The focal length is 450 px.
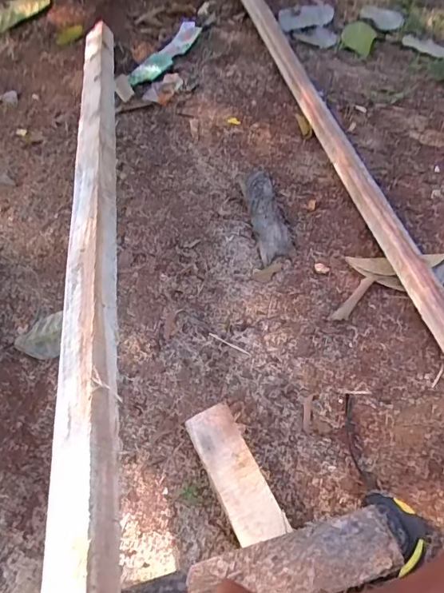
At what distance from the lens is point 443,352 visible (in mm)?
615

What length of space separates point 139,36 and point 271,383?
39.67 inches

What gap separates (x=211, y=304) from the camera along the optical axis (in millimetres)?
684

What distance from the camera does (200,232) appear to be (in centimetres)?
76.3

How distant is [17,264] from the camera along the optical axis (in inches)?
29.58

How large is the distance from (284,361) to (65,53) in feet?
3.241

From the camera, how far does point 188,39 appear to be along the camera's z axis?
111.7cm

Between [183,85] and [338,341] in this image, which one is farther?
[183,85]

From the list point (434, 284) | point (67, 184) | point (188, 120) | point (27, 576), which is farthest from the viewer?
point (188, 120)

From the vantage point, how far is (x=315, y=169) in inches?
32.55

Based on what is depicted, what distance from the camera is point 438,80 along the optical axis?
108.6cm

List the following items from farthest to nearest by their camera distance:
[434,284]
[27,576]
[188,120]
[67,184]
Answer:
1. [188,120]
2. [67,184]
3. [434,284]
4. [27,576]

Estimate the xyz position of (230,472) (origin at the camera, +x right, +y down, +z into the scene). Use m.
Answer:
(0.009, 0.197, 0.501)

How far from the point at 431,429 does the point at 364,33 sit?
1067 millimetres

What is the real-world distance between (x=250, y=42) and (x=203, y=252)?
684 mm

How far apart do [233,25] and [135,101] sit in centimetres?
40.4

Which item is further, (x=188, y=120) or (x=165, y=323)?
(x=188, y=120)

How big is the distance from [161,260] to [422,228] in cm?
44.0

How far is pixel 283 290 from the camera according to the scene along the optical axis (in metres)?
0.691

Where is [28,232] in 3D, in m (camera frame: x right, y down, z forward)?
(-0.342, -0.112, 0.792)

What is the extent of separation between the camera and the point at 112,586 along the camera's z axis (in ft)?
1.234

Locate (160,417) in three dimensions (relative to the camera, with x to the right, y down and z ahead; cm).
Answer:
(-8.0, 15.7, 58.1)

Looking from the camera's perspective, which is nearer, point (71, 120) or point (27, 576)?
point (27, 576)
